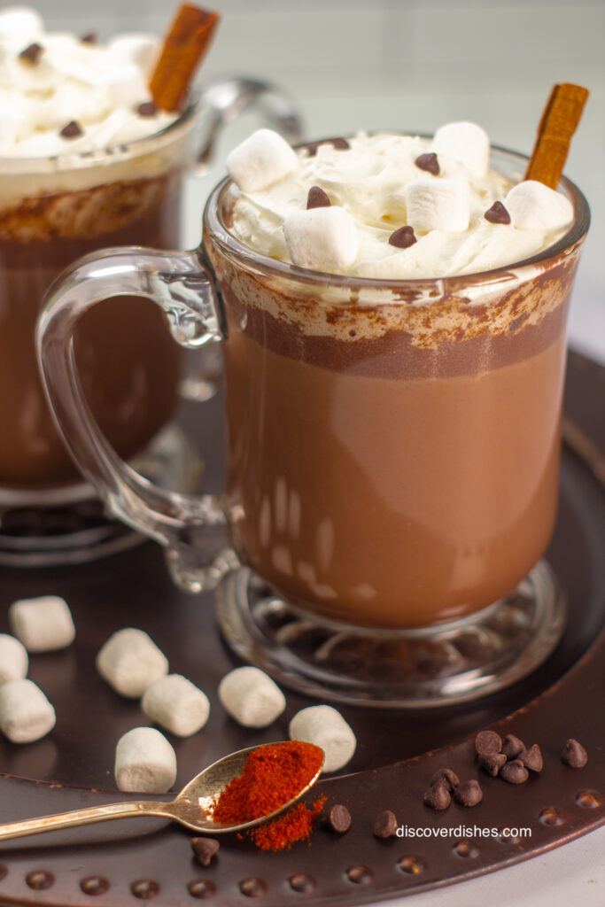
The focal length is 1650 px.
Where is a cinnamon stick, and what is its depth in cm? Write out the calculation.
Location: (556, 134)
Edges: (539, 182), (572, 84)
Size in the image = √((572 − 539)² + (182 − 84)²) = 103 px
True size ≈ 2.2 cm
Distance = focal length × true size / size in the image = 1650 × 2.2 / 103 = 35.2 cm
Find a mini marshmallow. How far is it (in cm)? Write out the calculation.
Location: (322, 237)
Edges: (284, 234), (358, 241)
Size in the image = √((358 − 284)² + (241 − 234)²) = 74 px
True size ≈ 1.5 cm
Distance = focal length × true size / size in the image = 1650 × 1.5 / 74 = 33.4 cm
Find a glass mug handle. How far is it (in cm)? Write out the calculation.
Location: (80, 428)
Edges: (104, 251), (181, 586)
Size in the image = √((181 − 104)² + (586 − 251)²) = 344 px
True size ≈ 7.7 cm
Distance = focal length × true size / size in the image = 1650 × 7.7 / 344 = 36.9 cm
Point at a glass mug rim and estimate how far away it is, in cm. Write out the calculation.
Location: (391, 282)
Edges: (201, 250), (585, 236)
Size in the image = √((585 − 201)² + (250 − 236)²) = 384 px
True size ≈ 7.7 cm
Distance = focal length × true size / size in the image = 1650 × 7.7 / 384 = 33.1 cm
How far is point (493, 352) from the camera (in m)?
0.335
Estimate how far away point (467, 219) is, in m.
0.336
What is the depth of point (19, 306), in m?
0.401
